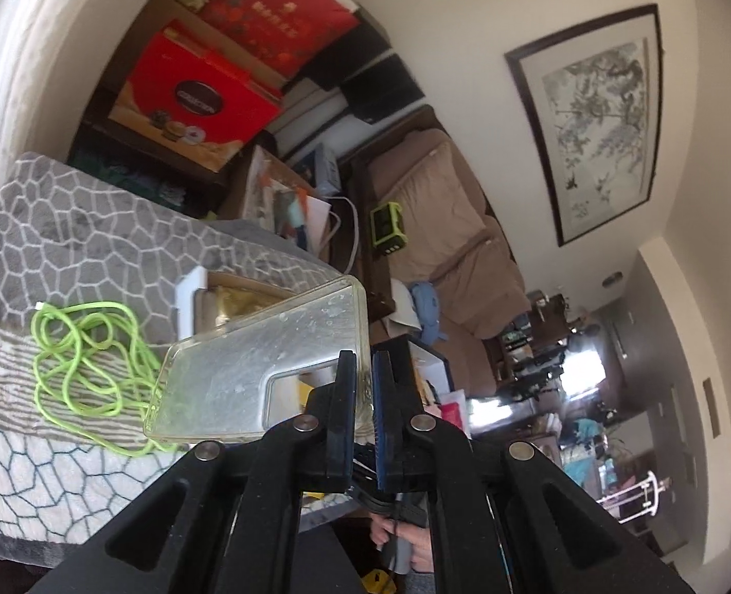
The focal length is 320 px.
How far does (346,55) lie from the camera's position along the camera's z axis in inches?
24.10

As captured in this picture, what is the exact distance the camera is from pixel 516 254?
84.74 inches

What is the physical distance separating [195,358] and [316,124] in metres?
1.07

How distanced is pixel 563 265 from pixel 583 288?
3.109 ft

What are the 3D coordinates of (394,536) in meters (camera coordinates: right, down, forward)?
(0.034, 0.280, 0.293)

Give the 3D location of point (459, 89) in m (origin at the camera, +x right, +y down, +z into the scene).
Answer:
(0.367, -0.798, 1.000)

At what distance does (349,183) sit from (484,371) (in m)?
1.67

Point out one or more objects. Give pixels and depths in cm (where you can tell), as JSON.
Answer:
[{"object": "cardboard box", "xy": [193, 288], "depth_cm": 27.9}, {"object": "bright green cable", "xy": [87, 355]}, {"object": "brown sofa", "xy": [447, 216], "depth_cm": 124.6}, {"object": "patterned blanket", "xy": [56, 237]}, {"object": "clear phone case", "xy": [262, 360]}]

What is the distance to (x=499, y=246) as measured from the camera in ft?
5.26

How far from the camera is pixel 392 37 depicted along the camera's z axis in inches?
31.20

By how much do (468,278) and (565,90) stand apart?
1.11 meters

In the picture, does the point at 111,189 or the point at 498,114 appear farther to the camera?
the point at 498,114

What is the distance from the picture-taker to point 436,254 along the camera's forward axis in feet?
4.41

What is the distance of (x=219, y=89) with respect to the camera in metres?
0.47

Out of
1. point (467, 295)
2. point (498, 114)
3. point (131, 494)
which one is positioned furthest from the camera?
point (467, 295)

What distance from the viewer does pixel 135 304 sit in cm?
26.5

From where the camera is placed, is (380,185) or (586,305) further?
(586,305)

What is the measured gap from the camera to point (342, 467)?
0.224ft
